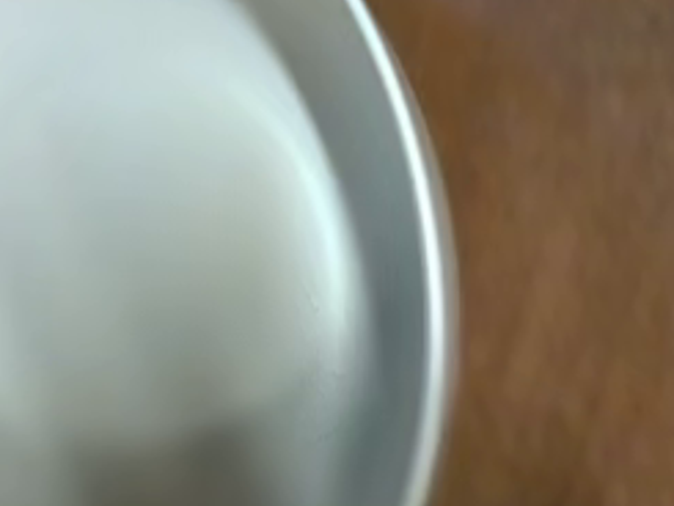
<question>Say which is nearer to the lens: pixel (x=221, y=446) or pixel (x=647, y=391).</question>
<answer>pixel (x=647, y=391)</answer>
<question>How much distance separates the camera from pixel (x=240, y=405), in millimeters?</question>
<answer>214</answer>
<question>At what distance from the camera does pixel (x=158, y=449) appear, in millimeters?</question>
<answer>226</answer>
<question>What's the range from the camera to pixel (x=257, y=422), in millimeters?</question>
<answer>212</answer>
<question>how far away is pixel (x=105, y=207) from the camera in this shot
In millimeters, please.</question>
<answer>230</answer>
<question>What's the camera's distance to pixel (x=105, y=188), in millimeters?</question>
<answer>229</answer>
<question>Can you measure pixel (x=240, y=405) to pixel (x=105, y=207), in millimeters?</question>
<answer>60</answer>
